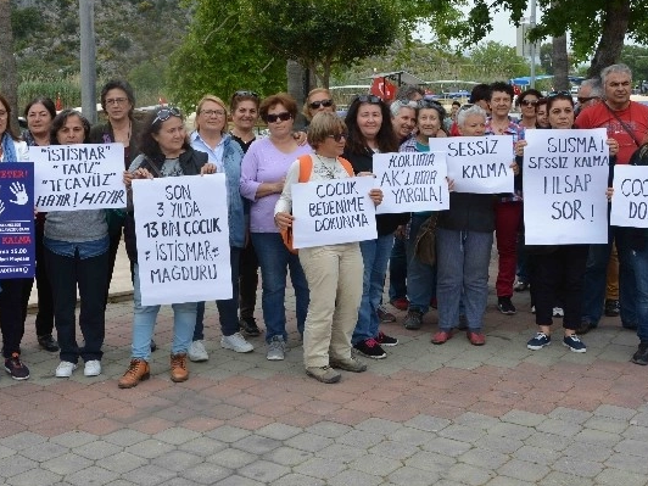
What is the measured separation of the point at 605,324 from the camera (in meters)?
8.26

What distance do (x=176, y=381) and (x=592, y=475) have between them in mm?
2847

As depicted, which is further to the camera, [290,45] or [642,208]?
[290,45]

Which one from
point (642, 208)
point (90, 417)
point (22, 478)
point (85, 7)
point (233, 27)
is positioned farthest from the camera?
point (233, 27)

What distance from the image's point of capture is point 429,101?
8.52 m

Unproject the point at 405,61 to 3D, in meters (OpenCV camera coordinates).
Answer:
(2.97, -6.68, 34.32)

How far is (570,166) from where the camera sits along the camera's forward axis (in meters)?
7.42

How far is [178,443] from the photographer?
5.38 metres

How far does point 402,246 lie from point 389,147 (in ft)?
5.82

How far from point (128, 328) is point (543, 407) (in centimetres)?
373

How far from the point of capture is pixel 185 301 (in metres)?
6.49

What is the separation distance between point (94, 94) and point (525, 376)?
8.98 m

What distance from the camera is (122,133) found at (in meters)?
7.12

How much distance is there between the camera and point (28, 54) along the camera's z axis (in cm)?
7695

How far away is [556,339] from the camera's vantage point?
7.75m

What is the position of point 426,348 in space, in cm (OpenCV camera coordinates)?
(80, 82, 743)

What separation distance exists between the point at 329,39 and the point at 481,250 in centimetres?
919

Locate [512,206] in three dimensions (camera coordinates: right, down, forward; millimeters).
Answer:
(1595, -316, 8078)

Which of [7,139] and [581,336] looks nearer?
[7,139]

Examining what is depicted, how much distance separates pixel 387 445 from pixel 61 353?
8.44 feet

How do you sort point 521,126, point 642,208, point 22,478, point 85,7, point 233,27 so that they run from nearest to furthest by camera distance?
point 22,478, point 642,208, point 521,126, point 85,7, point 233,27

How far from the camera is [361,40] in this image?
1609cm

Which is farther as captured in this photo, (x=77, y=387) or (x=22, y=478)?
(x=77, y=387)
